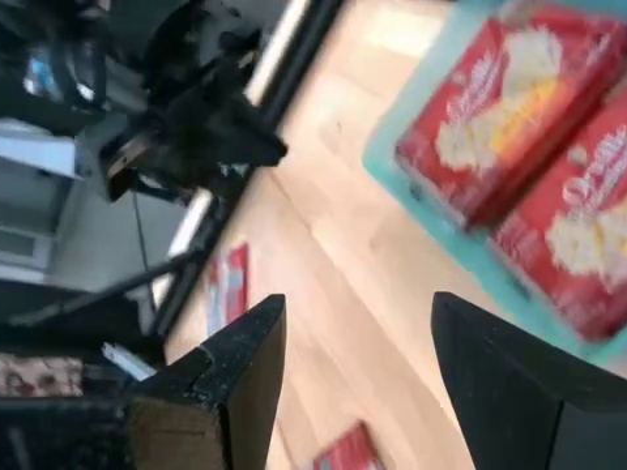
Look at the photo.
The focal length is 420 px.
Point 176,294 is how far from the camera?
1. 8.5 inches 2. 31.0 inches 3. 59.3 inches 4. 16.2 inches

2

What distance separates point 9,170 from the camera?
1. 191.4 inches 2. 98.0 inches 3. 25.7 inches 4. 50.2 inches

1

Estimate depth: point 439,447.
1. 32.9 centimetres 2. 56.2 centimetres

1

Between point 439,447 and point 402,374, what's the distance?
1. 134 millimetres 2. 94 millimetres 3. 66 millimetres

3

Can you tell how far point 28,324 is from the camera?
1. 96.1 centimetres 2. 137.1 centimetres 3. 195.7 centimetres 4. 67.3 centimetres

4

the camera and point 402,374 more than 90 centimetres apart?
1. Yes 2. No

2

